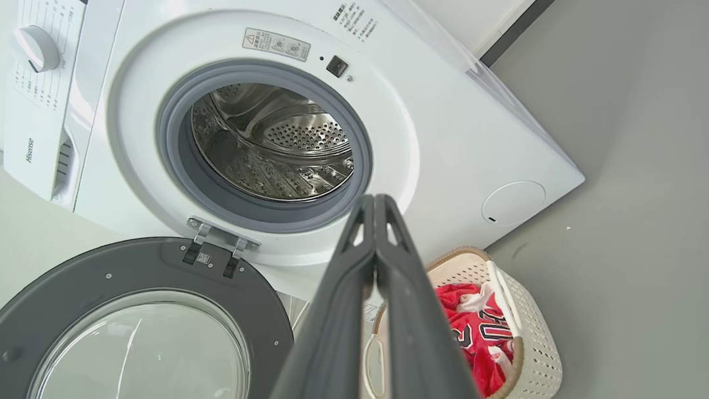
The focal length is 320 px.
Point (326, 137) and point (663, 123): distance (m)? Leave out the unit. 0.744
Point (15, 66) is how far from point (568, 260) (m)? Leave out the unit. 0.892
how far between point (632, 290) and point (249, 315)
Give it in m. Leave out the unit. 0.624
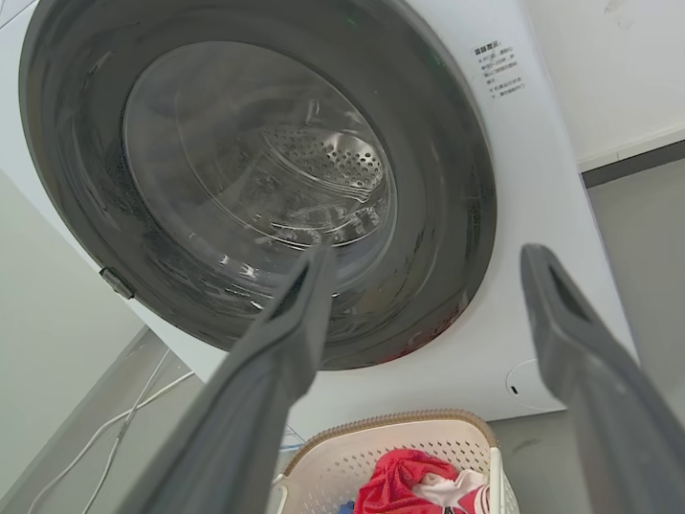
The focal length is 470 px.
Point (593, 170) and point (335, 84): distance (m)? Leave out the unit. 0.797
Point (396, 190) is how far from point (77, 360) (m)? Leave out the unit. 1.230
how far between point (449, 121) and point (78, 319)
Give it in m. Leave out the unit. 1.329
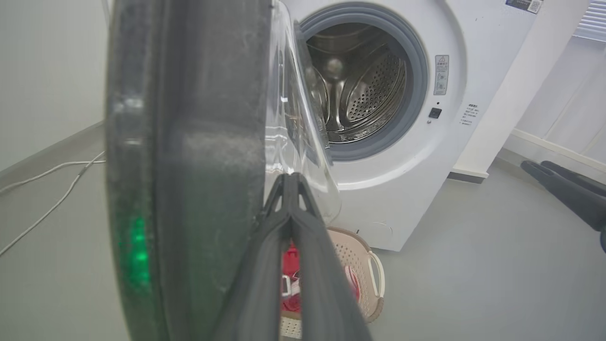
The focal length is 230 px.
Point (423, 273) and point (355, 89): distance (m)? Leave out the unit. 0.665
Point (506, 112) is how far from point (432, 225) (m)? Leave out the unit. 0.702
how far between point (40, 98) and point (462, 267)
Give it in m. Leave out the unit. 1.588
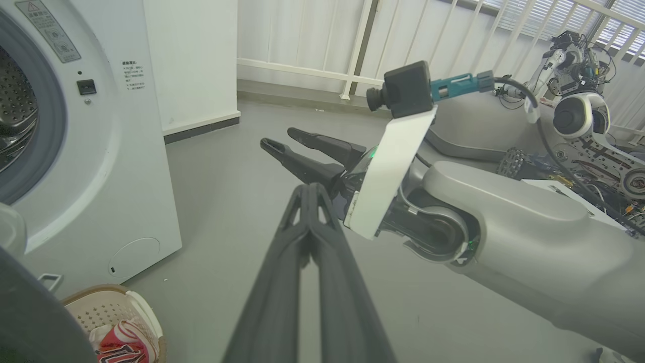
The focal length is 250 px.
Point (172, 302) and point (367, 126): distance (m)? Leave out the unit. 1.469
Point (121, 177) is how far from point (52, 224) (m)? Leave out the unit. 0.130
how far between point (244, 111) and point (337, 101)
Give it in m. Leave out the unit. 0.710
